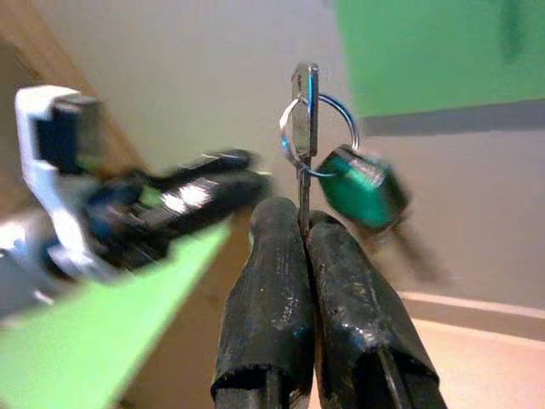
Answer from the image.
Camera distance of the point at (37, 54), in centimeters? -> Maybe 86.1 centimeters.
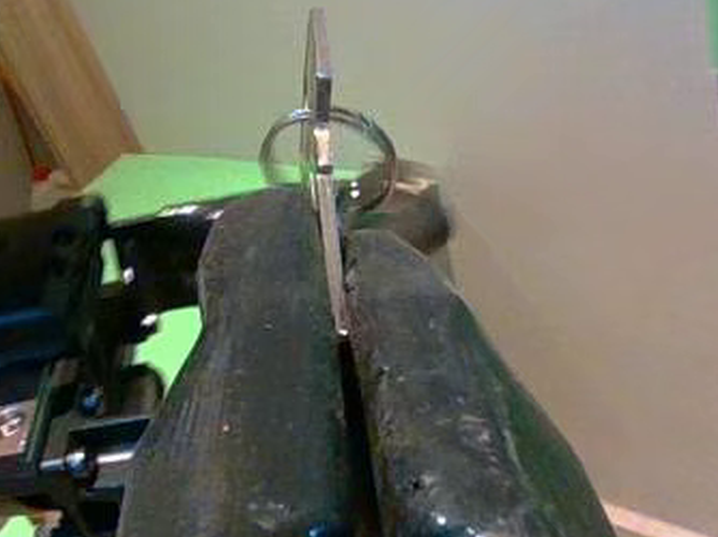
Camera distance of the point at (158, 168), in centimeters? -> Maybe 97.6 centimeters.
